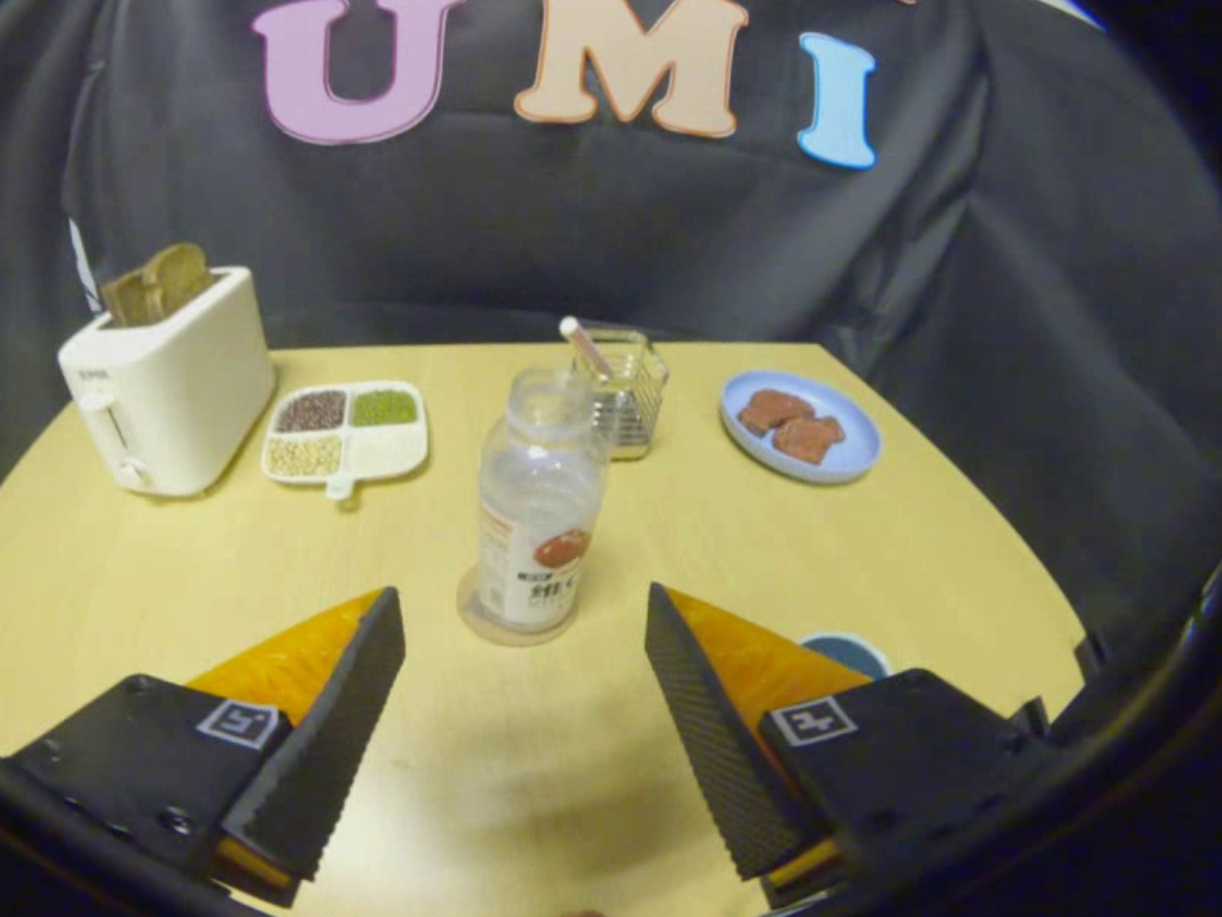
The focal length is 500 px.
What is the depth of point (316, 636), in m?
0.105
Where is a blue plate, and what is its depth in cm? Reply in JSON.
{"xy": [853, 455], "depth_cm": 45.6}
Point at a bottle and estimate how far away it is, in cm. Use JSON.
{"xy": [547, 452], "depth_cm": 21.0}
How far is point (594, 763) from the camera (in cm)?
21.1
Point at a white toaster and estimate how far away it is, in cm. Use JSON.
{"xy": [172, 383], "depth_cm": 29.1}
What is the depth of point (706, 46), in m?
0.492
